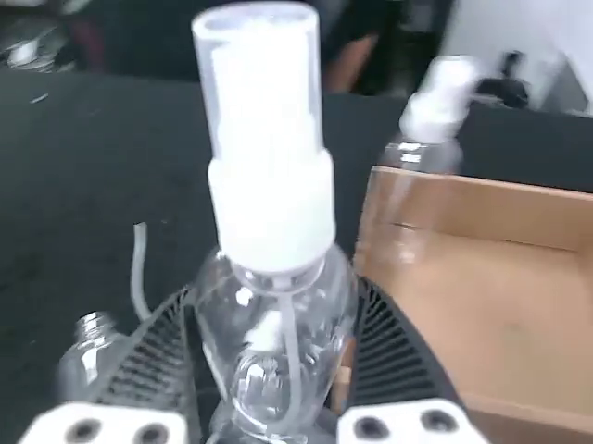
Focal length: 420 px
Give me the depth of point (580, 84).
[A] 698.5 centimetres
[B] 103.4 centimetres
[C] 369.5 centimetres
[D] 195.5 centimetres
B
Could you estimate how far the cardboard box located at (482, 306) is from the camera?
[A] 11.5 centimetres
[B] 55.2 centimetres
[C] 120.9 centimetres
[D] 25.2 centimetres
D
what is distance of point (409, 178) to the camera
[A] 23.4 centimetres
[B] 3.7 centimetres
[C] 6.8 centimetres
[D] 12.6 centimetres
A
